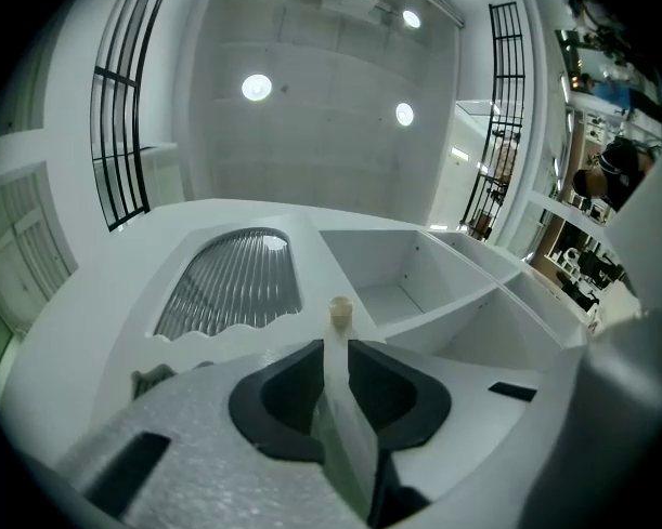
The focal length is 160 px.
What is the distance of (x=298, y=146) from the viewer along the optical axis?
3121 millimetres

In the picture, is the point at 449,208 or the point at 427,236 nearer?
the point at 427,236

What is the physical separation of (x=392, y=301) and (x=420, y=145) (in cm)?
454.0

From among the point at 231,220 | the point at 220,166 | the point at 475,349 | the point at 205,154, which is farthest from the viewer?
the point at 220,166

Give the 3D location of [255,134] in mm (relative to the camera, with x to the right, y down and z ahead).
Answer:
(-1623, -2745, 2743)

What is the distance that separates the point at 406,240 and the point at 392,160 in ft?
14.097

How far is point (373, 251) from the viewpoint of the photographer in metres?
0.520

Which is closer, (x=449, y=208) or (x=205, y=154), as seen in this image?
(x=205, y=154)

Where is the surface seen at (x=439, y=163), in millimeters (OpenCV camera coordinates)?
(2569, -2402, 3080)

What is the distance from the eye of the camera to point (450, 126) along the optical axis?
98.52 inches

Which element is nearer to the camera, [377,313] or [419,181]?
[377,313]

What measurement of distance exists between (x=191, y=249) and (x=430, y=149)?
4.794m

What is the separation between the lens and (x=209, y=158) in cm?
267.3

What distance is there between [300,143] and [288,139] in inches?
10.94

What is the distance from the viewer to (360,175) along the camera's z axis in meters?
3.782

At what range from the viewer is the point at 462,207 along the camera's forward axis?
4.084 metres

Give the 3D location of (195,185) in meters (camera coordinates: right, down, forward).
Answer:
(-2.482, -1.431, 2.329)

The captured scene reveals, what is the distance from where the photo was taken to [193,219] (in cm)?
107.9

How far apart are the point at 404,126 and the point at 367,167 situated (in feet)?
4.829

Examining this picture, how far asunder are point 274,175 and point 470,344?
4109mm

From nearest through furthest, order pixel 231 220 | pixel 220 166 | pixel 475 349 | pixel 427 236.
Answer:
1. pixel 475 349
2. pixel 427 236
3. pixel 231 220
4. pixel 220 166

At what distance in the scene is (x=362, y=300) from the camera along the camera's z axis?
21.87 inches

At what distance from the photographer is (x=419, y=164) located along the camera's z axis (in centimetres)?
347.7
